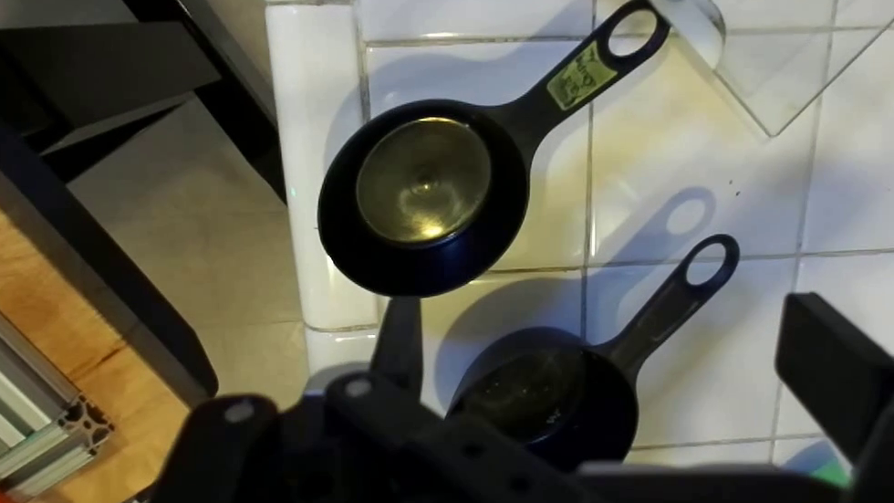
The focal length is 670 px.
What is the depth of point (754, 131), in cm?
31.4
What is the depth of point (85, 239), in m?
0.483
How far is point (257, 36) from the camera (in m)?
1.153
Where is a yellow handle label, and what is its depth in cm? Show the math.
Location: (585, 76)
Opposite edges: (553, 98), (600, 61)
Size in the image = sqrt((600 - 553)^2 + (98 - 61)^2) = 60 px
True size: about 2.4 cm
Depth = focal length * true size / size in the image = 670 * 2.4 / 60 = 26.8 cm
